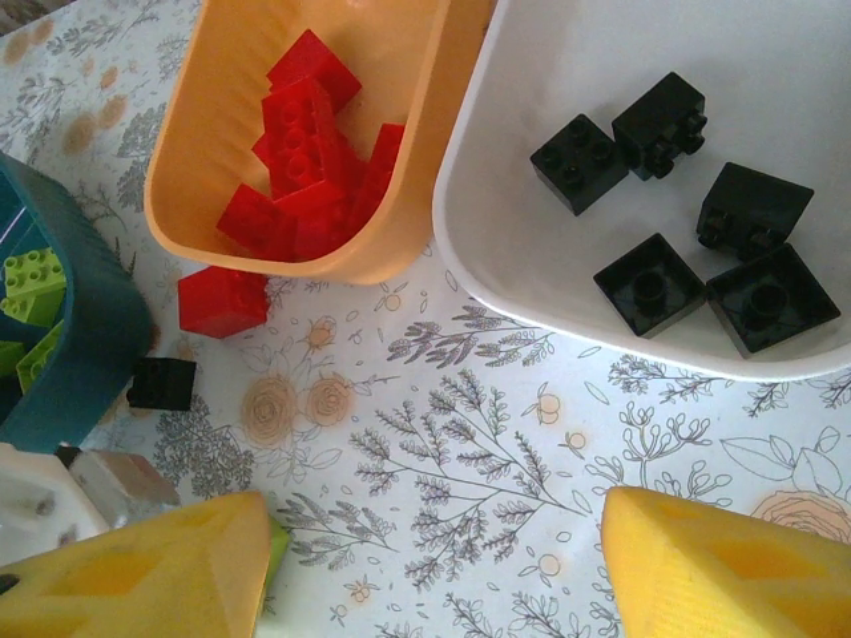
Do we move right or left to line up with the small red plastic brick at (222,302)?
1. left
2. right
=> 1.
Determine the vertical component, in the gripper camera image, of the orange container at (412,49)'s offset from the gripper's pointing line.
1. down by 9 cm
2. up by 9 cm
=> 2.
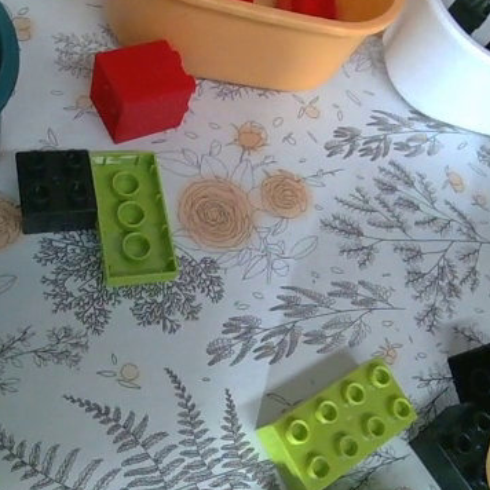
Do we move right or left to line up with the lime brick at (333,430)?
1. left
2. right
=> 2.
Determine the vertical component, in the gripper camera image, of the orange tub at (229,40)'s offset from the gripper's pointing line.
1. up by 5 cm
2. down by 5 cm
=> 1.
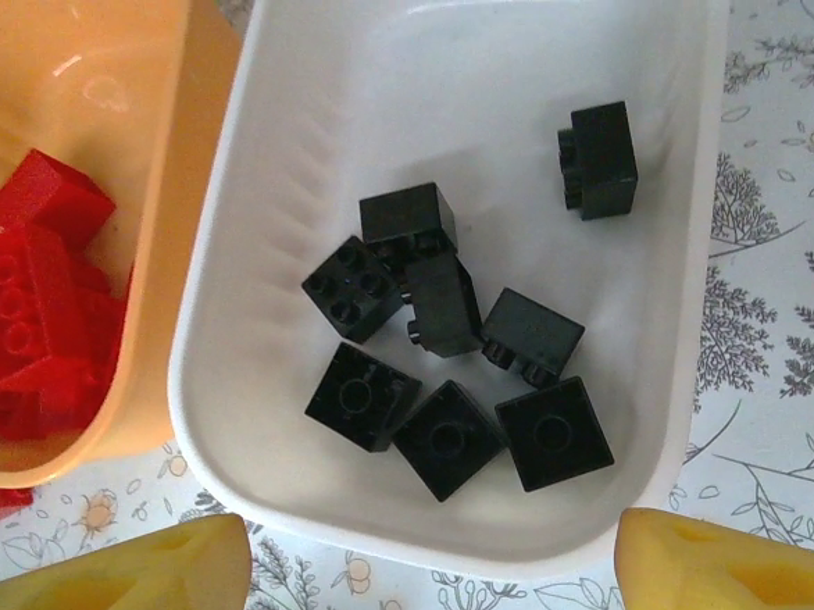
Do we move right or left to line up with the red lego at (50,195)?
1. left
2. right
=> 1.
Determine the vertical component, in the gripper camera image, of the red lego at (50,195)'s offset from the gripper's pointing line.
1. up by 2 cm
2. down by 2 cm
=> 1.
